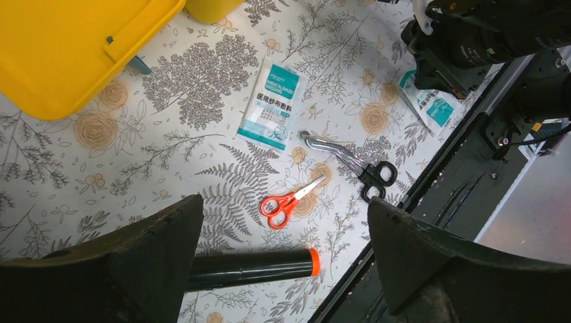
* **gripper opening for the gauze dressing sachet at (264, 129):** 0.06 m.
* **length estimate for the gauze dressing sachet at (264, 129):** 0.10 m.
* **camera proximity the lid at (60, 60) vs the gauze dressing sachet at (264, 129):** The lid.
